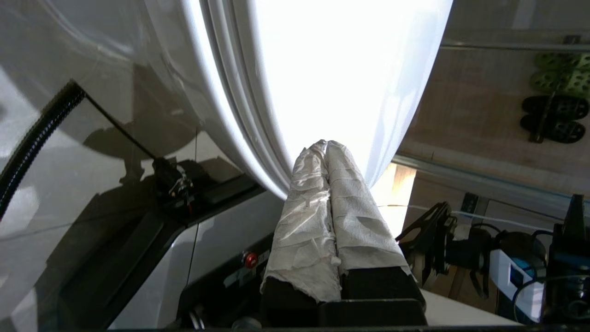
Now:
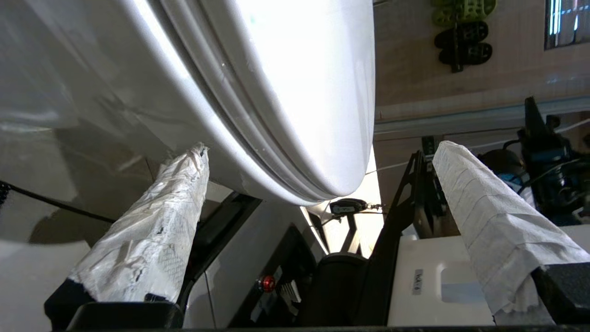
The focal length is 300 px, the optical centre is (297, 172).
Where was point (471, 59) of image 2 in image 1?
[556, 135]
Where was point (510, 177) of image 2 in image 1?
[524, 266]
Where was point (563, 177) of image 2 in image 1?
[584, 289]
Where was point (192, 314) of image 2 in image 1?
[173, 255]
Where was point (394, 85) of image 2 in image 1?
[461, 132]
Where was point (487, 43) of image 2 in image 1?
[582, 125]
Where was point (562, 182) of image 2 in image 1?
[581, 295]
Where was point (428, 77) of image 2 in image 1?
[501, 137]
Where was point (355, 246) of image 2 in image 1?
hidden
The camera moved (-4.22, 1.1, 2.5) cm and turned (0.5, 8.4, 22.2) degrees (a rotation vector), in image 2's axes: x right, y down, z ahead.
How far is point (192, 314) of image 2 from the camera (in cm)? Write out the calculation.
In image 1: (173, 255)
Lens distortion: small
Without the rotation = (173, 255) rotated by (-0.5, -8.4, -22.2) degrees = (164, 316)
Parallax in x = 164 - 192 = -28 px
Pixels from centre = 164 - 297 = -133 px
Depth = (focal length * move right - pixels from centre * move ahead) / parallax = (300 * (-4.22) - (-133) * 2.5) / (-28) = (-1266 - (-332.5)) / (-28) = -933.5 / (-28) = 33.3 cm
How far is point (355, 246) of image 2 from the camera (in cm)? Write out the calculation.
In image 1: hidden, so can't triangulate
Estimated depth ~ 125.5 cm
